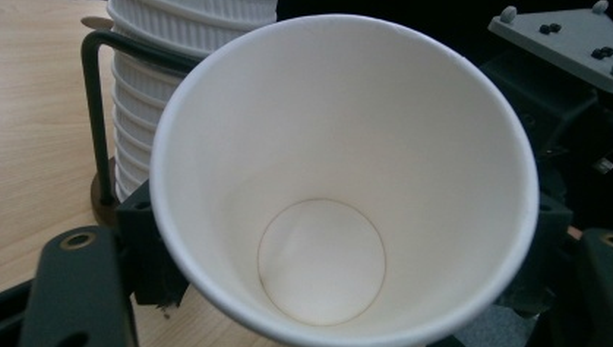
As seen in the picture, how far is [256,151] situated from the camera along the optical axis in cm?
9.6

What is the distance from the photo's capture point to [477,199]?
0.07m

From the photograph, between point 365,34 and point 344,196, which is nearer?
point 365,34

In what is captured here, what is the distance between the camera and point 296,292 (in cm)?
11.1

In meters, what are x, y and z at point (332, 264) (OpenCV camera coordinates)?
(0.010, 0.033, 0.116)

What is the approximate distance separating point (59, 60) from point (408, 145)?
38.8 cm

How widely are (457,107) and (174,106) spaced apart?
0.07m

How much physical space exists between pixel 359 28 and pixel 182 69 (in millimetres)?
89

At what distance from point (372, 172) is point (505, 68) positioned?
0.326 ft

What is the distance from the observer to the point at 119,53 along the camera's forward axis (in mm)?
151

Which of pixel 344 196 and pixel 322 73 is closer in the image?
pixel 322 73

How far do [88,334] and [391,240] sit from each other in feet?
0.28

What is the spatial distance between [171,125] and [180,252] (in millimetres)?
28

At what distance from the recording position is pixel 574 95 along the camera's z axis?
0.440 feet

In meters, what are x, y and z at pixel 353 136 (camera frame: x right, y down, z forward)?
(0.015, -0.012, 0.101)

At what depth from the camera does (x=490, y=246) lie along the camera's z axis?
2.51 inches

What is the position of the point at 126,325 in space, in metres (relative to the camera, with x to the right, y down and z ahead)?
(-0.029, 0.025, 0.052)

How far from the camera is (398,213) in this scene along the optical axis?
101 mm

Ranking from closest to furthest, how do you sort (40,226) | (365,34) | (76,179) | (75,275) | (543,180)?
(75,275), (365,34), (543,180), (40,226), (76,179)

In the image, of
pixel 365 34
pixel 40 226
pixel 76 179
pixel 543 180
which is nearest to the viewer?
pixel 365 34

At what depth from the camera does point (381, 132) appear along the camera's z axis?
0.10 meters

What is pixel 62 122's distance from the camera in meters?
0.26

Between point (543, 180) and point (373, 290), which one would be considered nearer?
point (373, 290)
